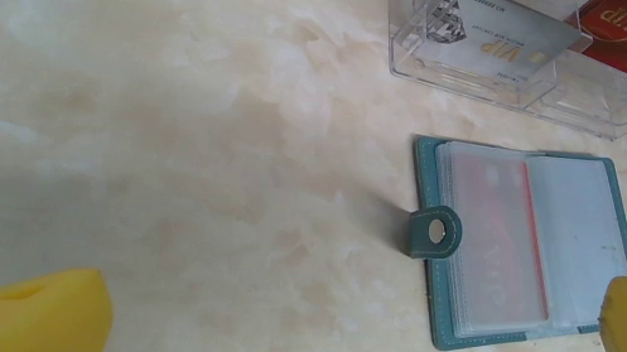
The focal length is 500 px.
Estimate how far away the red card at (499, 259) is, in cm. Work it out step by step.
Real size ≈ 8.5 cm
Edges: (486, 156), (508, 322)
Apparent size = sqrt((508 - 486)^2 + (322 - 156)^2) = 167 px
Depth = focal length * real size / apparent size = 500 * 8.5 / 167 = 25.4 cm
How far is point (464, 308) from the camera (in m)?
0.235
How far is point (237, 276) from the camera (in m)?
0.195
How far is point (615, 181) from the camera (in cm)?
32.2
